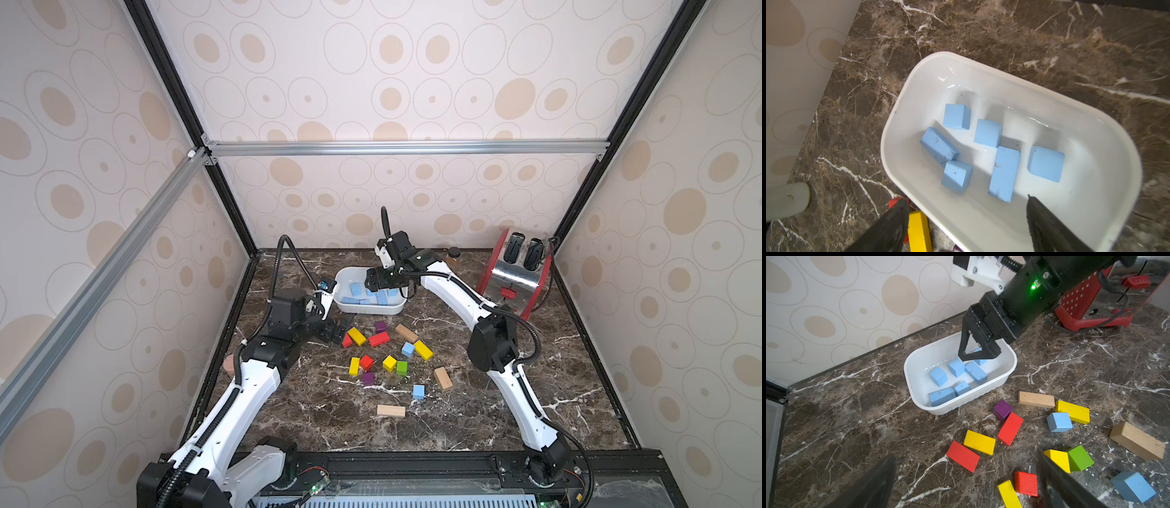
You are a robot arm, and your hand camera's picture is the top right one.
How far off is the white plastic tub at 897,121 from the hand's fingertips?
15.3 centimeters.
